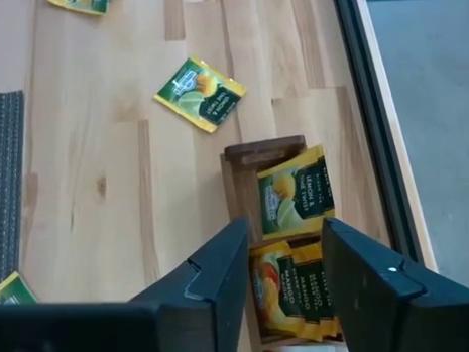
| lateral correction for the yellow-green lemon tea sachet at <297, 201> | Right |
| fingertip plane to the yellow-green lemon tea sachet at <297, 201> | 159 millimeters |
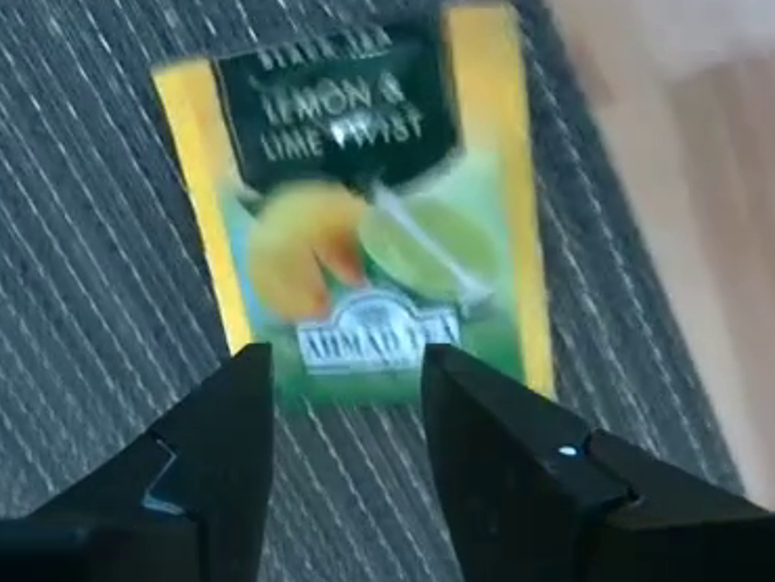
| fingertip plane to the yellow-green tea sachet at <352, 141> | 29 millimeters |
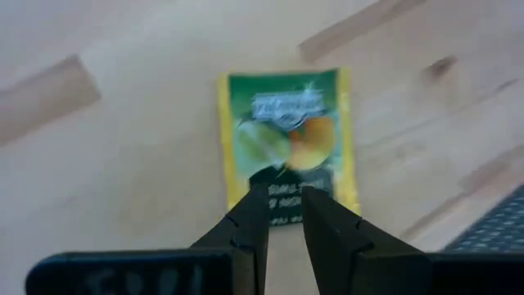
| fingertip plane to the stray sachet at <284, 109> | 39 millimeters |
